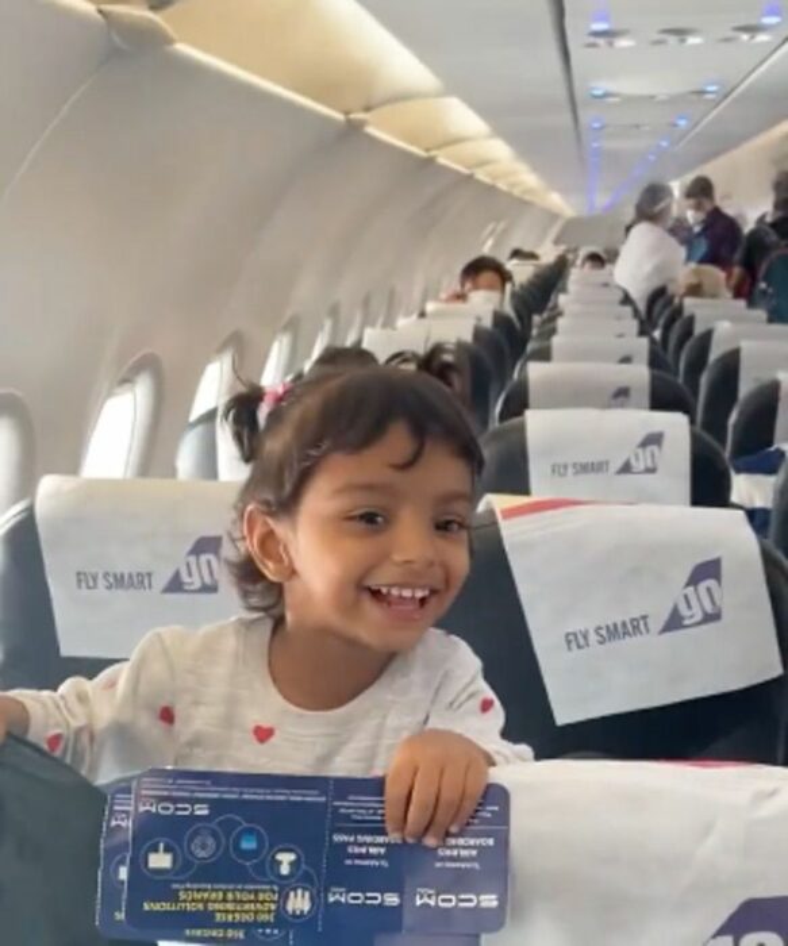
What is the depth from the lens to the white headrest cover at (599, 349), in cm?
593.0
